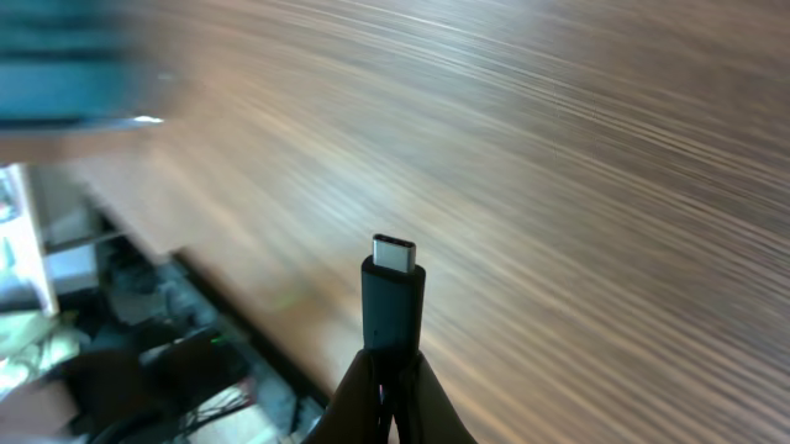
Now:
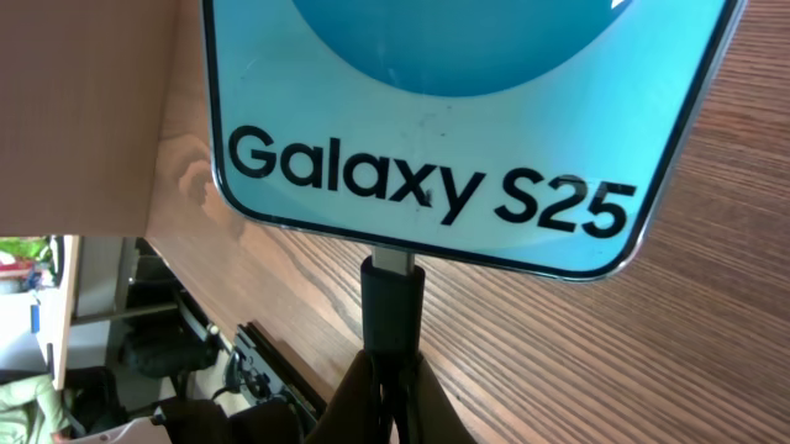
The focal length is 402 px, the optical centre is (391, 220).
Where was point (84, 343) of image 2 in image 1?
[70, 269]
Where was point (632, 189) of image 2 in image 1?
moved
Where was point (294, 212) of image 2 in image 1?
moved
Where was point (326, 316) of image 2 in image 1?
[250, 239]
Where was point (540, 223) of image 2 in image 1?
moved
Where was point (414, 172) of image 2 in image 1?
moved
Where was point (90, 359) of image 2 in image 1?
[81, 282]
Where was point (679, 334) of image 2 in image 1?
[629, 247]
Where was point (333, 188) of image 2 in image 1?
moved
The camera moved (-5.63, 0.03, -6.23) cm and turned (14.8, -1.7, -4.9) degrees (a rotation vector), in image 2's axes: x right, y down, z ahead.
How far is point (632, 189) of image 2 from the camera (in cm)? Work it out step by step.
Same point in image 1: it moved, so can't triangulate
Estimated depth ≈ 5.8 cm
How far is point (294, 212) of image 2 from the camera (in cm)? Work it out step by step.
Same point in image 1: it moved, so can't triangulate
Estimated depth ≈ 7.1 cm
